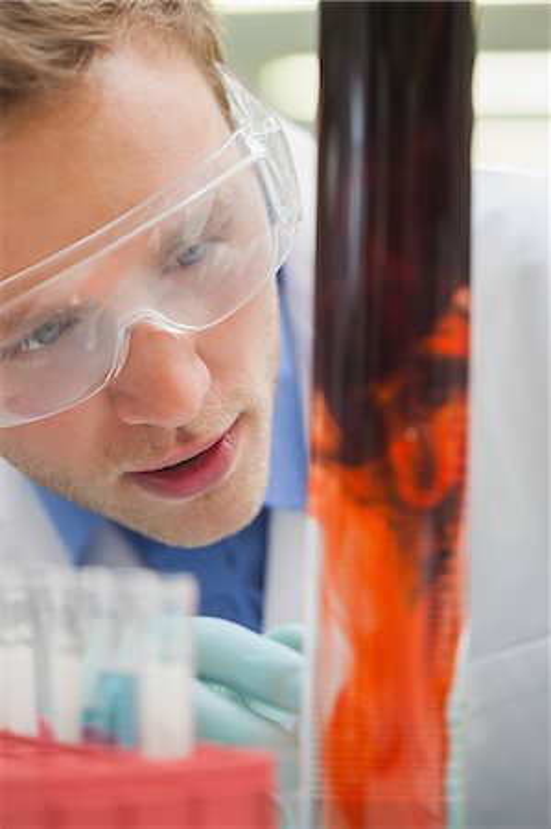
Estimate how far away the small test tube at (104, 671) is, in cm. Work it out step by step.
Opposite edges: (108, 570), (108, 745)
True span ≈ 4.7 cm
Span in the image = 745 − 570 = 175 px
Focal length ≈ 2300 px
Depth = focal length × true span ÷ span in the image = 2300 × 4.7 ÷ 175 = 61.8 cm
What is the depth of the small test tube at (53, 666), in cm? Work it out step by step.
Opposite edges: (54, 568), (63, 741)
True span ≈ 4.8 cm
Span in the image = √((63 − 54)² + (741 − 568)²) = 173 px
Depth = focal length × true span ÷ span in the image = 2300 × 4.8 ÷ 173 = 63.8 cm
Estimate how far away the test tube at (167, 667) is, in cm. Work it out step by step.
Opposite edges: (168, 576), (165, 758)
True span ≈ 4.8 cm
Span in the image = √((168 − 165)² + (758 − 576)²) = 182 px
Depth = focal length × true span ÷ span in the image = 2300 × 4.8 ÷ 182 = 60.7 cm
